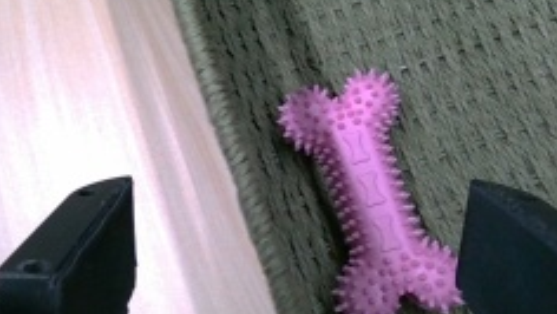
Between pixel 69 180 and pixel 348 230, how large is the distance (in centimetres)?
15.4

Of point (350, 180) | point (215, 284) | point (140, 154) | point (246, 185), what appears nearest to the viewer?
point (246, 185)

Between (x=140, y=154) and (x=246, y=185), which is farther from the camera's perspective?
(x=140, y=154)

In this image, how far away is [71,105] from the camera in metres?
0.289

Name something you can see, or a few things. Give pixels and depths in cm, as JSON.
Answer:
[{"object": "pink spiky bone-shaped toy", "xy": [371, 199], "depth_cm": 22.9}]

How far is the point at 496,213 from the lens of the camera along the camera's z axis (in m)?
0.092

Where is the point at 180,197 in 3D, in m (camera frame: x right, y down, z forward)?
(-0.052, 0.021, 0.269)

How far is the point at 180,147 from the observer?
277 mm

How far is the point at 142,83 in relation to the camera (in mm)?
290

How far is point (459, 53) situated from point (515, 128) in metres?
0.050

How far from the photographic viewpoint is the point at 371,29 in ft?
0.944

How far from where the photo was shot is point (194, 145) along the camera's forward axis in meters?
0.277

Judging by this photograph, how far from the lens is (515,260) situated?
87 mm

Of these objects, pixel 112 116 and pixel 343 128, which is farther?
pixel 112 116

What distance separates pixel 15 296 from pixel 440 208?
222mm

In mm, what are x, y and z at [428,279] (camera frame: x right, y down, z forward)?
(62, 51, 217)

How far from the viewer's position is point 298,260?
0.821 feet
